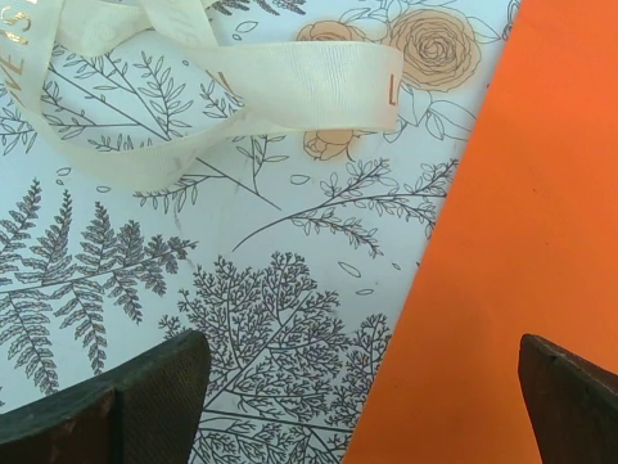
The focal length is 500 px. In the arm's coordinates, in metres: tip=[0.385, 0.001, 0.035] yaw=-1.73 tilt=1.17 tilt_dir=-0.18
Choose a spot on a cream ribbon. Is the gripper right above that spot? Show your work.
Cream ribbon: at (320, 85)
Spot straight below the gripper: (359, 354)
Error right in the image ≈ -0.013 m
Error up in the image ≈ 0.075 m
Image right, in the arm's axes = (cos(yaw), sin(yaw)) = (cos(-1.73), sin(-1.73)) = (-0.159, -0.987)
Image up, in the arm's axes = (-sin(yaw), cos(yaw)) = (0.987, -0.159)
Move = error right × image right + error up × image up = -0.013 × (-0.159, -0.987) + 0.075 × (0.987, -0.159) = (0.076, 0.001) m
Goal = tip + move = (0.385, 0.001) + (0.076, 0.001) = (0.461, 0.002) m
Distance to move = √(0.076² + 0.001²) = 0.076 m
Lined up (within 0.02 m)? 0.076 ≥ 0.02, so no
